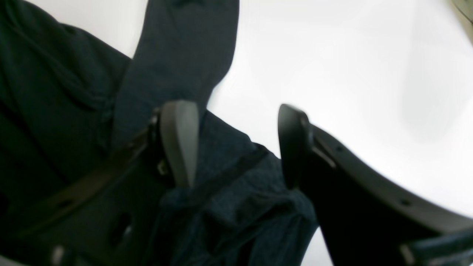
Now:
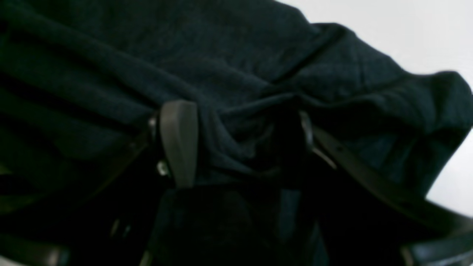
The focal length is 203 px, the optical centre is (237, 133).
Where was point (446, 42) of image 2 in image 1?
hidden
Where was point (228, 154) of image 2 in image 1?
[200, 214]
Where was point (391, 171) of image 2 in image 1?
[294, 227]
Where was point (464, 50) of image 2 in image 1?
hidden
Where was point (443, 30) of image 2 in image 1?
hidden
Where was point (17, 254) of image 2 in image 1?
on the gripper
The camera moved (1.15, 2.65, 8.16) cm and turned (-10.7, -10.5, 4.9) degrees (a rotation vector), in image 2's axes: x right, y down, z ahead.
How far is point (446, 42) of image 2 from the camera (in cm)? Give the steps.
Match in image 1: hidden, so can't triangulate
Estimated depth ≈ 11.8 cm
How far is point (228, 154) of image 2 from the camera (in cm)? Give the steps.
Match in image 1: (200, 214)
Lens distortion: small
Without the rotation = (200, 214) rotated by (10.7, 10.5, -4.9) degrees = (244, 173)
Shift in y = 173 - 154 = 19 px
Pixels from centre = 173 - 133 = 40 px
Depth = (focal length * move down - pixels from centre * move ahead) / shift = (203 * 2.65 - 40 * 8.16) / 19 = (537.95 - 326.4) / 19 = 211.55 / 19 = 11.1 cm
